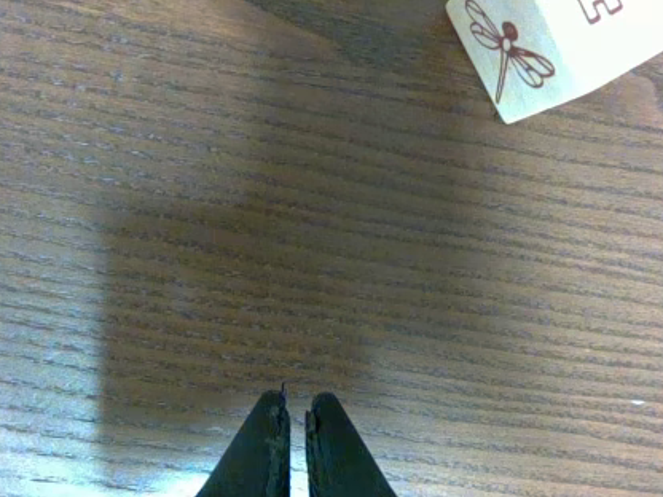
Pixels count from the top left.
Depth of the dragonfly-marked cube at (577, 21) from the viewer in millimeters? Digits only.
91
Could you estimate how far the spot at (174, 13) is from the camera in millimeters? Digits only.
105
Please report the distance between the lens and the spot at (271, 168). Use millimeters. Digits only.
111
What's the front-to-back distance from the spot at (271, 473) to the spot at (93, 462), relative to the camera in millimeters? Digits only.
34
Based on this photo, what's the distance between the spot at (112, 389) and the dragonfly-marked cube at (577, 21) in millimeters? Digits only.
113
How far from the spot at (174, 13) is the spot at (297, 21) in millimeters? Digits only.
26
